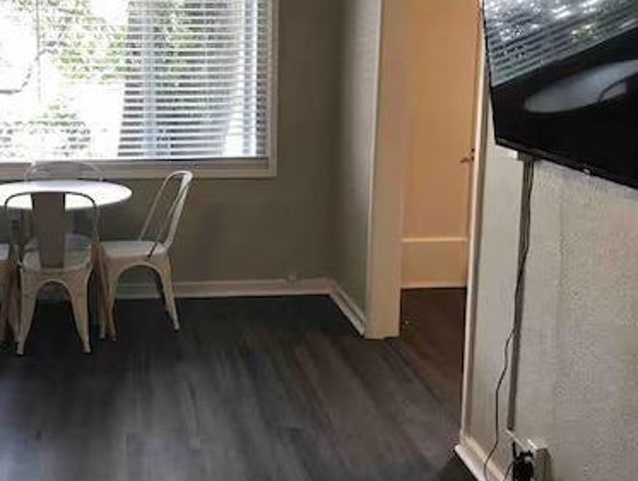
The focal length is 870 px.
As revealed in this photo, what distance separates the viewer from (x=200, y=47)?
5.08 m

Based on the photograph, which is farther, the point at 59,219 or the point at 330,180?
the point at 330,180

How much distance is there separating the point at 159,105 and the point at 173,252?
0.89 metres

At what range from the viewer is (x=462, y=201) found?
551 centimetres

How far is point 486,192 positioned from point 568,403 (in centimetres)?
83

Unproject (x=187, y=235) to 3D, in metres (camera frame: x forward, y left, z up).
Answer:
(5.25, 0.80, 0.03)

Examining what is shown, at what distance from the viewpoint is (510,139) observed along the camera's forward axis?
2747 millimetres

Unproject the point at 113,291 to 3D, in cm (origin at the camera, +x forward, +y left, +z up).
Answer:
(451, 108, -27)

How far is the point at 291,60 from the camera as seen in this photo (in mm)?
5147

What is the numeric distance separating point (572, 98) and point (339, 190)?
2952mm

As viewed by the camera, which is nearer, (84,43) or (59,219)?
(59,219)

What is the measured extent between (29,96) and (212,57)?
1.09 meters

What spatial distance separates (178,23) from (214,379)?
2176 millimetres

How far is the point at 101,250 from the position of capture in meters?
4.50

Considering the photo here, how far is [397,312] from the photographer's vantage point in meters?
4.66

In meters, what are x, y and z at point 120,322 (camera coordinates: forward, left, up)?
(4.74, 1.09, -0.45)

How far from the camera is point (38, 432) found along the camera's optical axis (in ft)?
11.2

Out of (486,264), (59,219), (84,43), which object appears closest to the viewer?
(486,264)

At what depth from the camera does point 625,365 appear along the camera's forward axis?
234cm

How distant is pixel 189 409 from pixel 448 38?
2.81 meters

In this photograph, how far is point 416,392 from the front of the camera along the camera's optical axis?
13.0ft

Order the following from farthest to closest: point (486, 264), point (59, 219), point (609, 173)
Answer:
point (59, 219) > point (486, 264) > point (609, 173)

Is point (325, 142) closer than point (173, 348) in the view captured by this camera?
No
